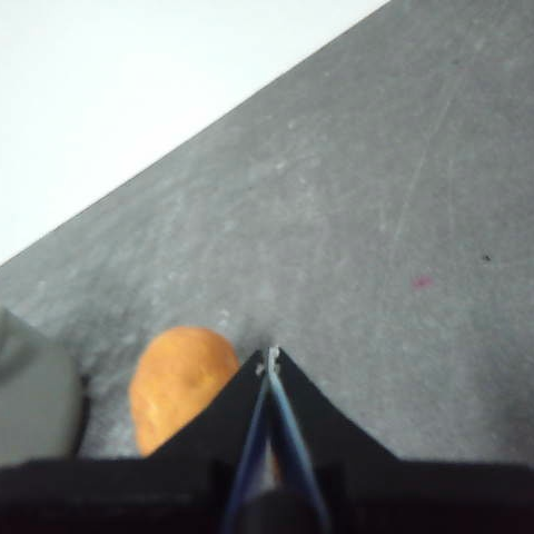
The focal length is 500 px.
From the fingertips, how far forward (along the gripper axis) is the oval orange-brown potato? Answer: 126 mm
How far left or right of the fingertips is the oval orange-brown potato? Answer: 45 mm left
